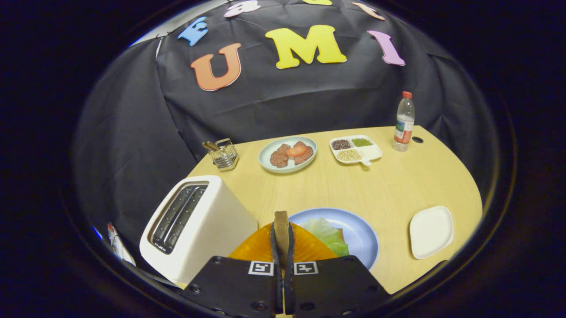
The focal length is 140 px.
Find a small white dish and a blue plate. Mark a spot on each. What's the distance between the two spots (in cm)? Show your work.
Small white dish: at (289, 140), depth ≈ 54.5 cm
Blue plate: at (360, 236), depth ≈ 19.2 cm
Gap across the image ≈ 27.3 cm
Depth gap = 54.5 − 19.2 = 35.3 cm
Total distance = √(gap across the image² + depth gap²) = √(27.3² + 35.3²) = 44.6 cm
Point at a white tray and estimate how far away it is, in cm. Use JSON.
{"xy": [370, 151], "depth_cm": 39.9}
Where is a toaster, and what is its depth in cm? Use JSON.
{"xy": [201, 223], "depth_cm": 12.1}
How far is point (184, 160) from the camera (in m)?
0.740
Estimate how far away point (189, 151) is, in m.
0.782
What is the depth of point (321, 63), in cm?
51.4
